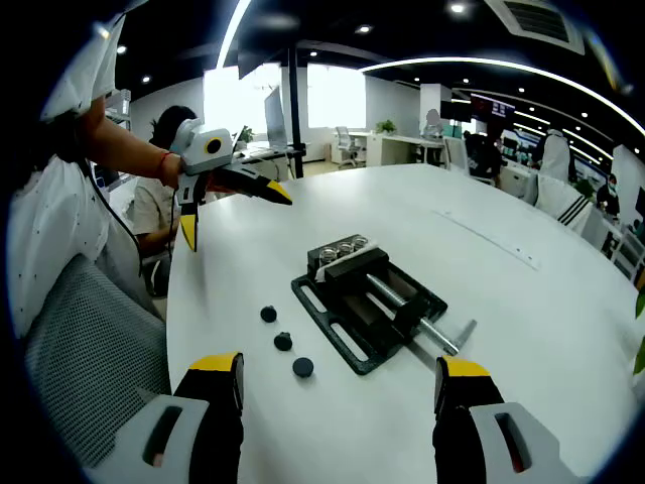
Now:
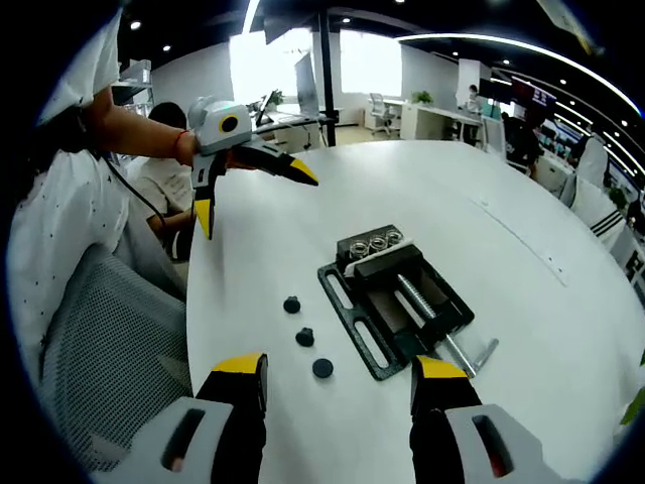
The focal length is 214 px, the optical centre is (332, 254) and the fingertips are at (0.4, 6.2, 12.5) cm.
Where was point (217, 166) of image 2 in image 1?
[199, 187]
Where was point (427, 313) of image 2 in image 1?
[398, 303]
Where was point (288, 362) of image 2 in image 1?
[267, 366]
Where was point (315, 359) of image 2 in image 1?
[294, 360]
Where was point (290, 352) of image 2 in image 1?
[269, 356]
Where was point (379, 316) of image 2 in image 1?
[353, 313]
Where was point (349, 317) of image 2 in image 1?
[324, 319]
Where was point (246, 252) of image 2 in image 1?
[224, 270]
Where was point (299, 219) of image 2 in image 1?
[272, 239]
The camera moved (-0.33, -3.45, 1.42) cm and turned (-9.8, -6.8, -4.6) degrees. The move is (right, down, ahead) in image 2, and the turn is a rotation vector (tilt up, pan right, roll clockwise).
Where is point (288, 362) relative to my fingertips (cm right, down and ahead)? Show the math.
In image 1: (267, 366)
Lens distortion: large, but it mostly cancels out here
Corrected for the turn = (267, 366) rotated by (9.8, 6.8, 4.6) degrees = (291, 316)
Parallax in y = 316 − 362 = -46 px
Pixels from centre = 316 − 254 = 62 px
Depth = (focal length × move down − pixels from centre × move ahead) ÷ parallax = (214 × (-3.45) − 62 × 1.42) ÷ (-46) = (-738.3 − 88.04) ÷ (-46) = -826.34 ÷ (-46) = 18.0 cm
Right of the camera ≈ -4.1 cm
Down from the camera ≈ 10.2 cm
From the fingertips = (right, down, depth) − fingertips = (-4.1, 10.2, 18.0) − (0.4, 6.2, 12.5) = (-4.5, 4.0, 5.5) cm
Between the fingers? no
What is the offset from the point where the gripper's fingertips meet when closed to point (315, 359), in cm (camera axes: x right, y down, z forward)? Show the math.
In image 1: (294, 360)
Lens distortion: small
Corrected for the turn = (294, 360) rotated by (9.8, 6.8, 4.6) degrees = (315, 314)
Parallax in y = 314 − 359 = -45 px
Pixels from centre = 314 − 254 = 60 px
Depth = (focal length × move down − pixels from centre × move ahead) ÷ parallax = (214 × (-3.45) − 60 × 1.42) ÷ (-45) = (-738.3 − 85.2) ÷ (-45) = -823.5 ÷ (-45) = 18.3 cm
Right of the camera ≈ -1.6 cm
Down from the camera ≈ 9.9 cm
From the fingertips = (right, down, depth) − fingertips = (-1.6, 9.9, 18.3) − (0.4, 6.2, 12.5) = (-2.0, 3.7, 5.8) cm
Between the fingers? no
